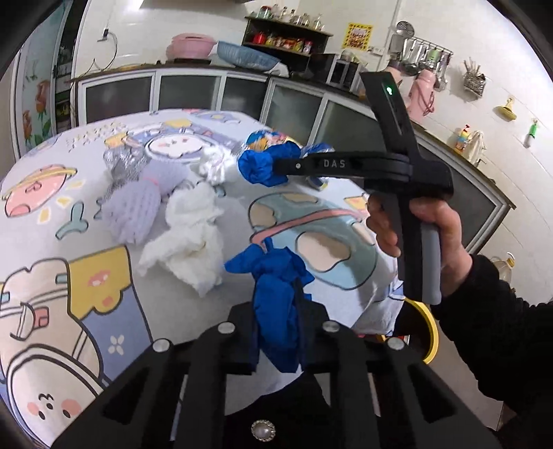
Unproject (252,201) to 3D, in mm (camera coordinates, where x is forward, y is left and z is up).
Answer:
(281, 32, 44)

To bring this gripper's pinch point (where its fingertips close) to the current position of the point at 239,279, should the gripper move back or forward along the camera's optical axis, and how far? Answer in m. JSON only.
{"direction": "forward", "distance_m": 0.050}

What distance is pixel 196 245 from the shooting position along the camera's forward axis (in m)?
0.160

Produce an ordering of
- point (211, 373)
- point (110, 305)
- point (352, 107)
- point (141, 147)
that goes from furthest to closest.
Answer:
point (352, 107) → point (141, 147) → point (110, 305) → point (211, 373)

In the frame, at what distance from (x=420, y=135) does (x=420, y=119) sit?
355mm

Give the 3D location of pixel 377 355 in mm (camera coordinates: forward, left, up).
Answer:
(62, -37, -44)

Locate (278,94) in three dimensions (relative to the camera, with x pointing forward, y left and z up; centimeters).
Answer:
(138.0, -1.3, 108.6)

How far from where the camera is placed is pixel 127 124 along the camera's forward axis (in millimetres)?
411

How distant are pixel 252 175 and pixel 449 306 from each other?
28.2 centimetres

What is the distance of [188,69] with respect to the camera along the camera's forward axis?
3.107 ft

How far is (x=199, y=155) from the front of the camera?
35.6 cm

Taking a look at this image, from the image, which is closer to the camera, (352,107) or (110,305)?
(110,305)

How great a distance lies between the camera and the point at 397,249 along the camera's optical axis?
0.605ft

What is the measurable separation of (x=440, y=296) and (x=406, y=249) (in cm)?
6.6

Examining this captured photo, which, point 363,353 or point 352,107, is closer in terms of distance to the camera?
point 363,353

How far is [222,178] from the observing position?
0.259m

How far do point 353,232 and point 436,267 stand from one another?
138 mm

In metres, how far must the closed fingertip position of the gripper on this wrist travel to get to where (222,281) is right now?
0.064

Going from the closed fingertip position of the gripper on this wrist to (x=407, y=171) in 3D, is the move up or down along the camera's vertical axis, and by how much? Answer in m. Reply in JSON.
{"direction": "up", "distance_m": 0.081}

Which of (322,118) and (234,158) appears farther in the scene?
(322,118)

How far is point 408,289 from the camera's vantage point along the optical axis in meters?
0.179

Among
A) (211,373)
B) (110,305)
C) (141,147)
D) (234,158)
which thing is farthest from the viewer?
(141,147)

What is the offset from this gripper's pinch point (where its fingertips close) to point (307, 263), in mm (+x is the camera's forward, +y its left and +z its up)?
(86, -32, 6)

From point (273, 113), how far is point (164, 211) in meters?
1.583

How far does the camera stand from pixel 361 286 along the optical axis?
22.9 centimetres

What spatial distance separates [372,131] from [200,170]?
3.493 ft

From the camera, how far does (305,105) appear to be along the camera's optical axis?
1.254 metres
